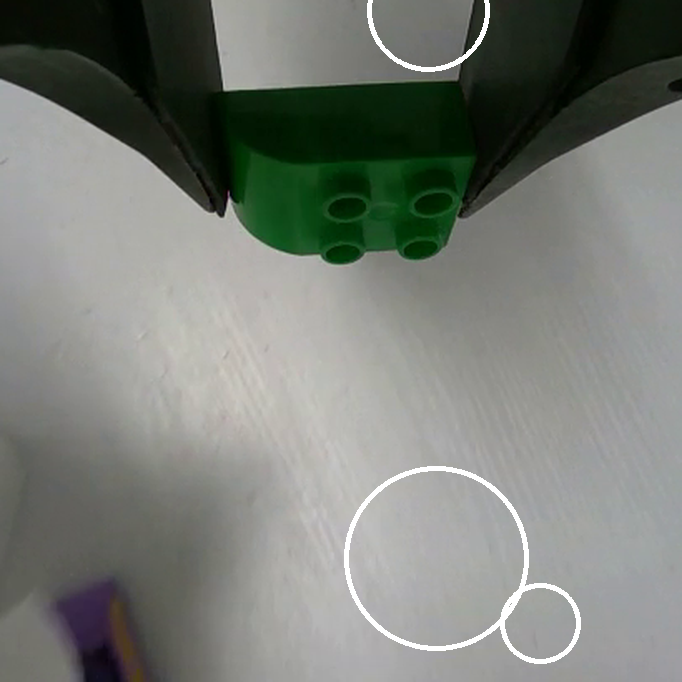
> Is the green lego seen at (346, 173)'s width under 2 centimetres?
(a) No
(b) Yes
(a) No
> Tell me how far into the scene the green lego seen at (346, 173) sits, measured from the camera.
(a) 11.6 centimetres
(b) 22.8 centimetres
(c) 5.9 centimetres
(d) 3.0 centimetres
(a) 11.6 centimetres
